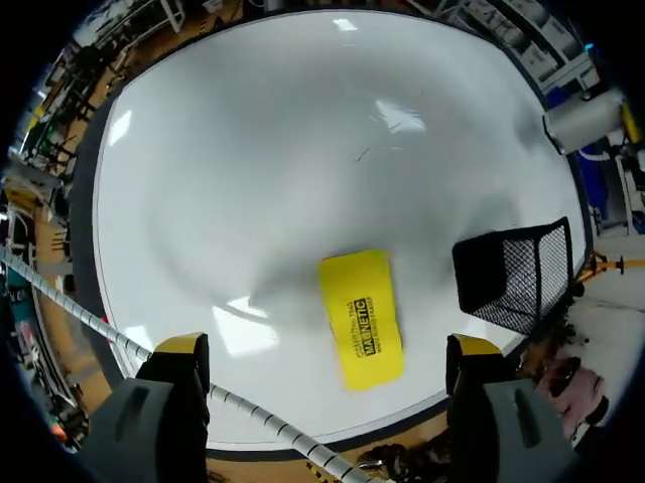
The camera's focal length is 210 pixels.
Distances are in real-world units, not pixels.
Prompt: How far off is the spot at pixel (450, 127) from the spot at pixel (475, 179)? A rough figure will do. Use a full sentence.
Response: Measured in 3D, the distance from the spot at pixel (475, 179) to the spot at pixel (450, 127) is 65 millimetres.

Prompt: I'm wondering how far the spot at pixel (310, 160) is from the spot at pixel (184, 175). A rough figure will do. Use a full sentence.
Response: Taking depth into account, the spot at pixel (184, 175) and the spot at pixel (310, 160) are 123 millimetres apart.

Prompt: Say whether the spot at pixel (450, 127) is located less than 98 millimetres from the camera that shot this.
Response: No

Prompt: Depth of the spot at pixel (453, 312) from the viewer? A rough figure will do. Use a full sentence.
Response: Relative to the camera, the spot at pixel (453, 312) sits at a depth of 173 millimetres.

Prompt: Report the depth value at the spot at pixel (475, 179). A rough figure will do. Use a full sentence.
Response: Seen from the camera, the spot at pixel (475, 179) lies at a depth of 180 millimetres.

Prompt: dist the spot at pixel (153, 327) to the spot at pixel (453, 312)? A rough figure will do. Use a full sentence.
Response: distance from the spot at pixel (153, 327) to the spot at pixel (453, 312) is roughly 303 millimetres

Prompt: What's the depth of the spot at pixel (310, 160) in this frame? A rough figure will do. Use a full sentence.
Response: The distance from the camera to the spot at pixel (310, 160) is 170 millimetres.

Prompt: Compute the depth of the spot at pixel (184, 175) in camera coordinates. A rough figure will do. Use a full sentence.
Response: From where the picture was taken, the spot at pixel (184, 175) is about 162 millimetres away.

